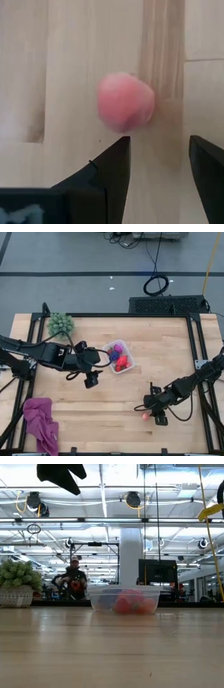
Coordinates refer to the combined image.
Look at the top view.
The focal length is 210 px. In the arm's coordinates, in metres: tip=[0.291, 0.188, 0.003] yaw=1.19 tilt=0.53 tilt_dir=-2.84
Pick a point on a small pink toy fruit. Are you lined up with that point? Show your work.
Small pink toy fruit: pixel (125, 101)
Where the gripper would land: (164, 141)
Gap right in the picture ≈ -0.017 m
Gap up in the picture ≈ 0.022 m
Picture right, in the arm's axes = (cos(yaw), sin(yaw)) = (cos(1.19), sin(1.19)) = (0.372, 0.928)
Picture up, in the arm's axes = (-sin(yaw), cos(yaw)) = (-0.928, 0.372)
Move = gap right × picture right + gap up × picture up = -0.017 × (0.372, 0.928) + 0.022 × (-0.928, 0.372) = (-0.027, -0.008) m
Goal = tip + move = (0.291, 0.188) + (-0.027, -0.008) = (0.264, 0.180) m
Distance to move = √((-0.027)² + (-0.008)²) = 0.028 m
Lined up (within 0.02 m)? 0.028 ≥ 0.02, so no
